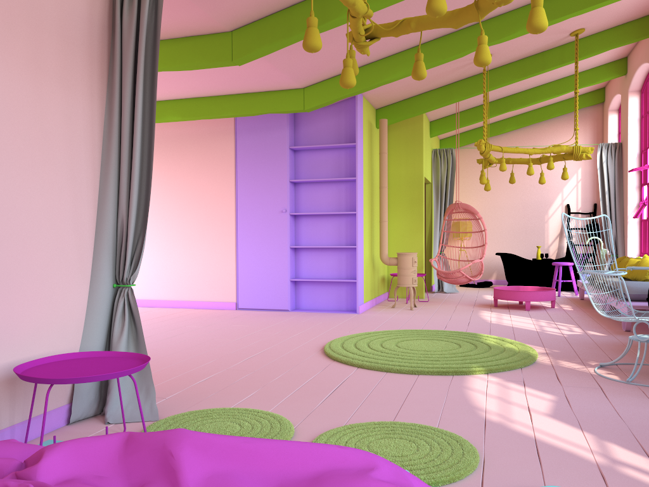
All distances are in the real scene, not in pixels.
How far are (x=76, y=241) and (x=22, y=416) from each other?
3.21 feet

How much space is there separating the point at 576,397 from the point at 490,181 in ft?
30.6

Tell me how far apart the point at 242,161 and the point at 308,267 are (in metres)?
1.81

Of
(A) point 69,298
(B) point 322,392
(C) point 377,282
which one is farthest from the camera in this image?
(C) point 377,282

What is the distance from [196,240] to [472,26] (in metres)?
4.77

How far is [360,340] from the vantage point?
5427mm

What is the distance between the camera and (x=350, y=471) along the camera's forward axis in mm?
1538

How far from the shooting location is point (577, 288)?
10.0 metres

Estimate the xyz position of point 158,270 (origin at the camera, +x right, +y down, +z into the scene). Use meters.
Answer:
(-2.55, 0.31, 8.63)

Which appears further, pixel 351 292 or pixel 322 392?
pixel 351 292

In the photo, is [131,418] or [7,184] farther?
[131,418]

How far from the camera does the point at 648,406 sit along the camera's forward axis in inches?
135

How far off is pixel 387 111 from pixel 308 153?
1577 mm

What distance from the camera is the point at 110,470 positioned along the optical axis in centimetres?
156

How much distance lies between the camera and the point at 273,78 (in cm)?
662

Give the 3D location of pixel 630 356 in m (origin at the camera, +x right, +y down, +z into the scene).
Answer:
(2.68, 0.93, 4.91)

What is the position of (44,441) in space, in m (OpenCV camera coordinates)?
(-1.44, 0.98, 2.89)

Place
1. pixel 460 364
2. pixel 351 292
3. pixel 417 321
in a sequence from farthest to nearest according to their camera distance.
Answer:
pixel 351 292
pixel 417 321
pixel 460 364

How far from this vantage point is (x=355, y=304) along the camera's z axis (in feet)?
26.2

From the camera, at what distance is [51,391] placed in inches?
121

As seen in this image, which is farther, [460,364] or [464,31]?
[464,31]

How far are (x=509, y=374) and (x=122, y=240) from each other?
2.94m

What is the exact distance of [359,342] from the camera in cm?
533
